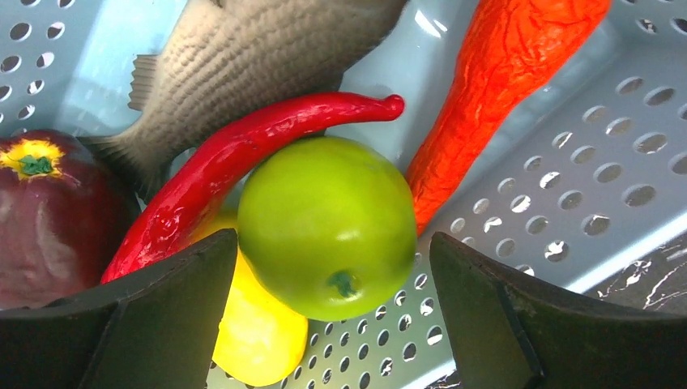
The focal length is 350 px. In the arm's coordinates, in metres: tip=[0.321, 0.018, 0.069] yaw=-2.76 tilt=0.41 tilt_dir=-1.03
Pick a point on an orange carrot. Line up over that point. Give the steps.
Orange carrot: at (526, 34)
Where the gripper would land: (331, 239)
Offset right in the image ≈ 0.065 m
Offset up in the image ≈ 0.079 m
Image right, in the arm's axes = (cos(yaw), sin(yaw)) = (cos(-2.76), sin(-2.76)) = (-0.928, -0.372)
Image up, in the arm's axes = (-sin(yaw), cos(yaw)) = (0.372, -0.928)
Move = offset right * image right + offset up * image up = 0.065 * (-0.928, -0.372) + 0.079 * (0.372, -0.928) = (-0.031, -0.097) m
Goal = tip + move = (0.321, 0.018) + (-0.031, -0.097) = (0.290, -0.079) m
Length of the move = sqrt((-0.031)^2 + (-0.097)^2) = 0.102 m
Lined up before the move (within 0.02 m)? 0.102 >= 0.02, so no
